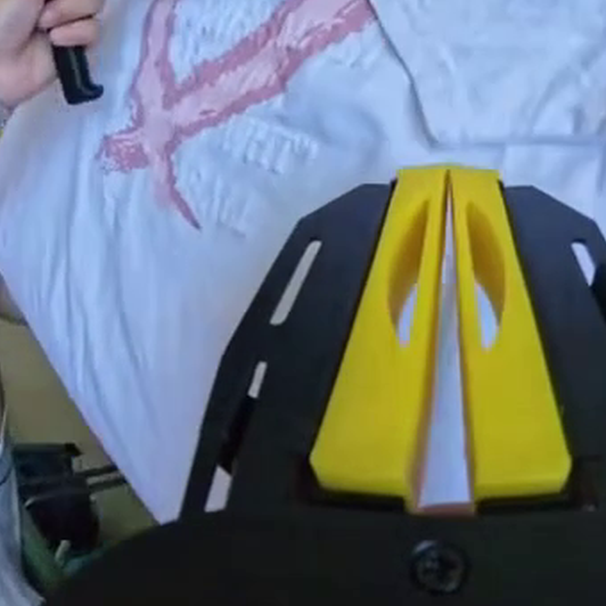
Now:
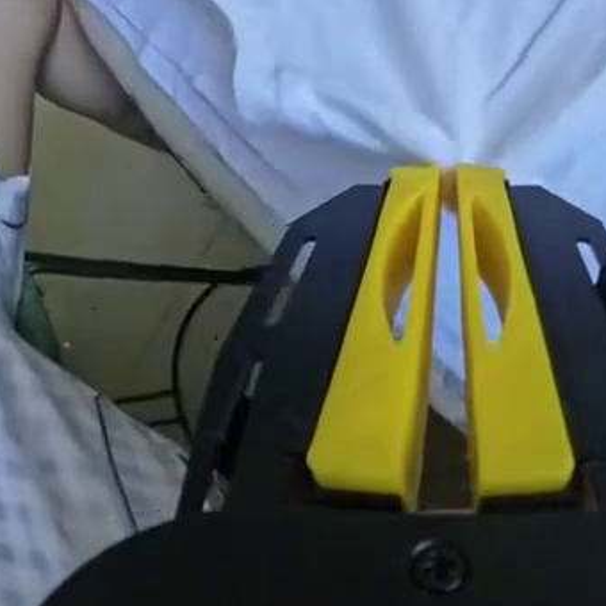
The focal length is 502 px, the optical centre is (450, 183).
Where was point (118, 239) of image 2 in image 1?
hidden
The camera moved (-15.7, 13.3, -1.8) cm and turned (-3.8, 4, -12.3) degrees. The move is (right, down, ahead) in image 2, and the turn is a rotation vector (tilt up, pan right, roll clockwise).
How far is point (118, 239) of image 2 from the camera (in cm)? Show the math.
In image 1: hidden, so can't triangulate
Estimated depth ≈ 98.0 cm
